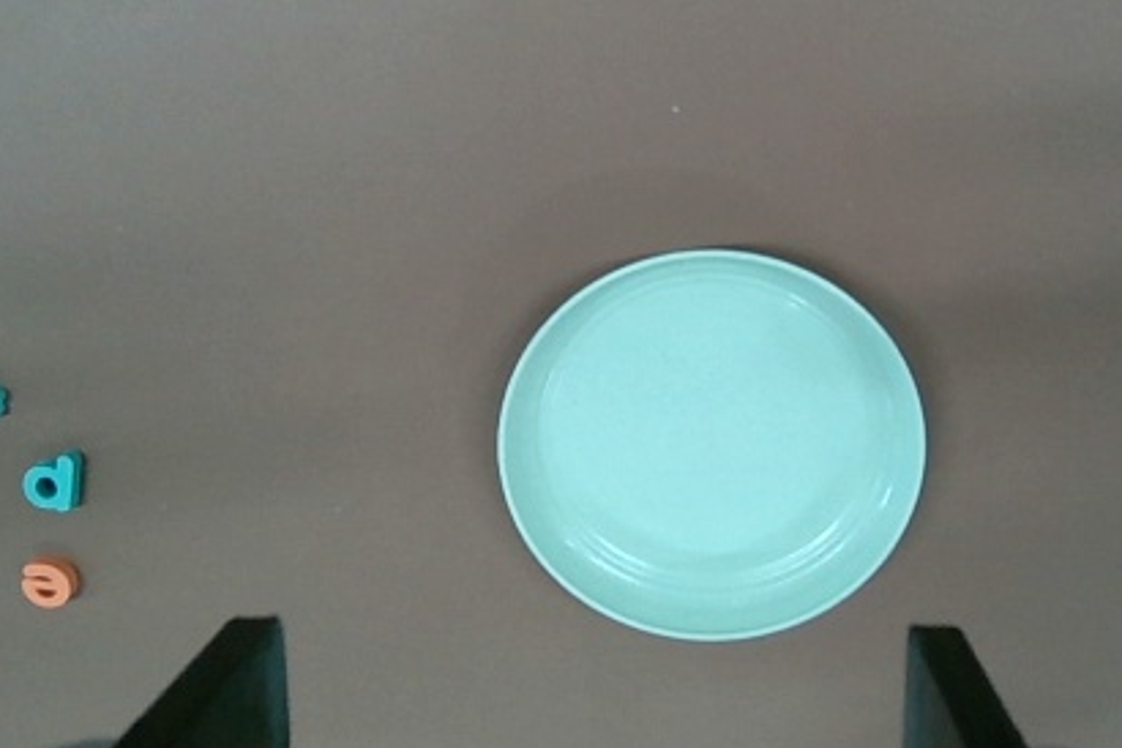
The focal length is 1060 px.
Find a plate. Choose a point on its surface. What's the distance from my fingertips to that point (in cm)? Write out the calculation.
Where the fingertips would meet: pixel (606, 648), depth ~ 16.4 cm
Plate: pixel (713, 416), depth ~ 50.6 cm
Ahead = object depth - fingertip depth = 50.6 - 16.4 = 34.2 cm
Right of the fingertips ~ 2.9 cm
Down from the fingertips ~ 1.3 cm
Straight-line distance = sqrt(ahead**2 + right**2 + down**2) = sqrt(34.2**2 + 2.9**2 + 1.3**2) = 34.3 cm
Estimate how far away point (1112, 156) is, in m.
0.47
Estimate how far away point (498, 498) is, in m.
0.53
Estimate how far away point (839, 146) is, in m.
0.47
